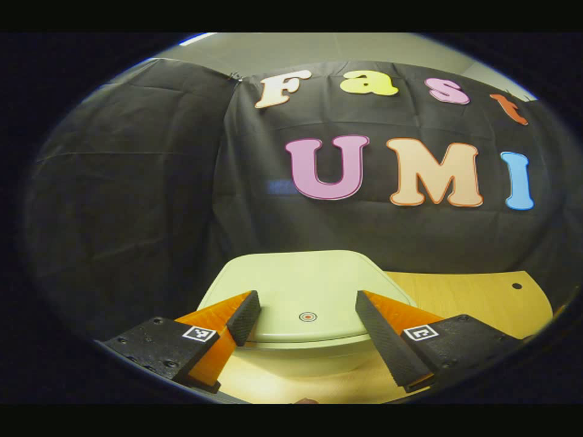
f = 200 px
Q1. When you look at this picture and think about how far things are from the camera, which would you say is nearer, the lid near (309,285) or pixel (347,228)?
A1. The lid near (309,285), it seems.

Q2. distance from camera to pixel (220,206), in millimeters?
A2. I'd estimate 861mm.

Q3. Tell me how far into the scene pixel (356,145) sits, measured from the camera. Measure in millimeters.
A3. I'd estimate 605mm.

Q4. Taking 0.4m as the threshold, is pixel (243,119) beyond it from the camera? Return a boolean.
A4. True

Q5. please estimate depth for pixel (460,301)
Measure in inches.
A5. I'd estimate 15in.

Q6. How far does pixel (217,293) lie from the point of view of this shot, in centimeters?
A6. 18cm from the camera.

